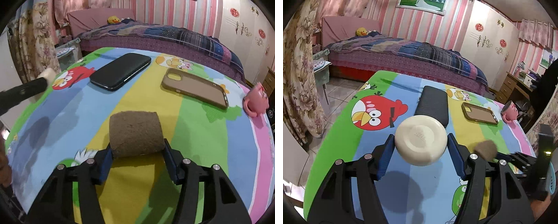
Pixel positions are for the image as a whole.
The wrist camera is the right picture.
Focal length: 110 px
The segment joining the cream round bowl at (420, 140) and the spot at (410, 25) has a length of 122.5 inches.
The range offset of the bed at (403, 53) beyond the spot at (439, 128) is 31.8 inches.
Out of the cream round bowl at (420, 140) and the cartoon-print table at (340, 138), the one further from the camera is the cartoon-print table.
The camera sees the spot at (410, 25) at a depth of 86.0 inches.
The range from the camera to the spot at (404, 173) is 5.6 inches.
The spot at (433, 187) appears at a camera distance of 5.1 inches.
